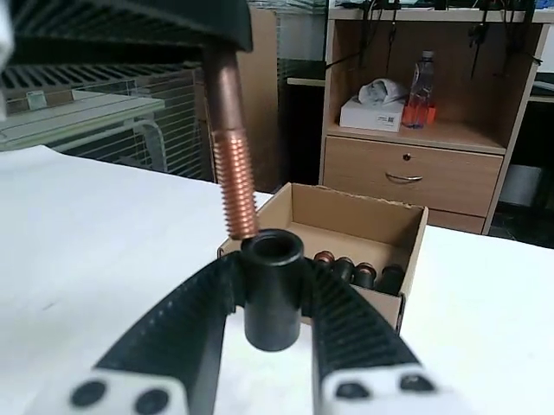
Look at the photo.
distance from the black cylindrical sleeve seen at (273, 304) to the surface at (385, 239) is roughly 12 in
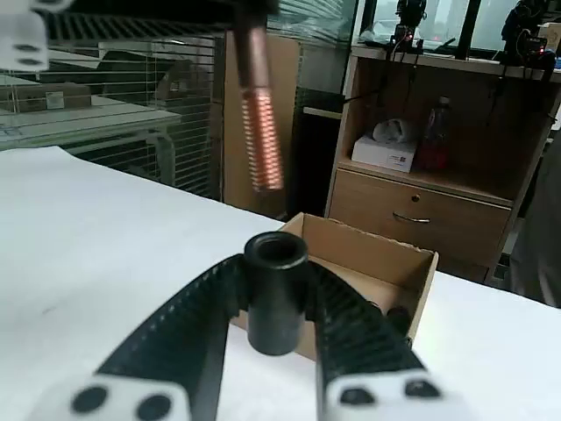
distance from the surface at (331, 65) to the black sleeve seen at (275, 303) is roughly 81 in
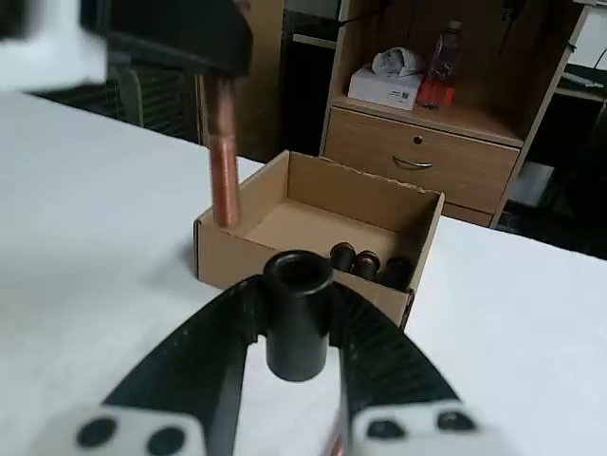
distance from the black sleeve seen at (299, 324) to the held bolt seen at (220, 142) is roughly 3 in
